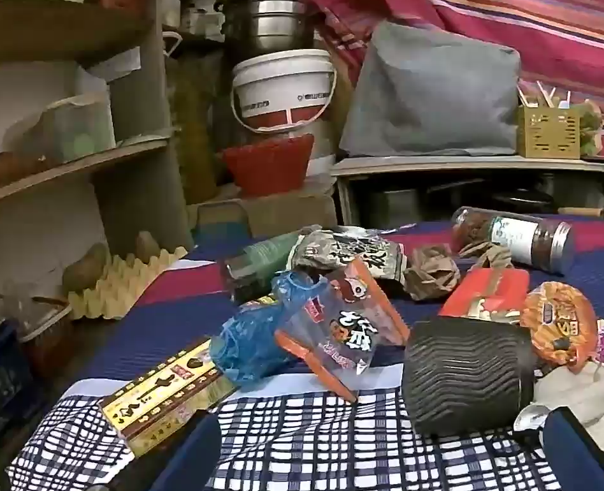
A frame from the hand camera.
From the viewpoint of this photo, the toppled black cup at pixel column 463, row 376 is 19 centimeters away.
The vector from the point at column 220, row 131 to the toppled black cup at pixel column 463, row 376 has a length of 112 centimeters.
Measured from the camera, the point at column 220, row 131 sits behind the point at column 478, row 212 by 72 centimeters.
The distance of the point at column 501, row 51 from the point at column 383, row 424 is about 95 centimeters.
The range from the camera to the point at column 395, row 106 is 98 centimeters.
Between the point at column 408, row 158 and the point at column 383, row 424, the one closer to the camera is the point at column 383, row 424.
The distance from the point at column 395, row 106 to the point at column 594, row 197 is 58 centimeters.
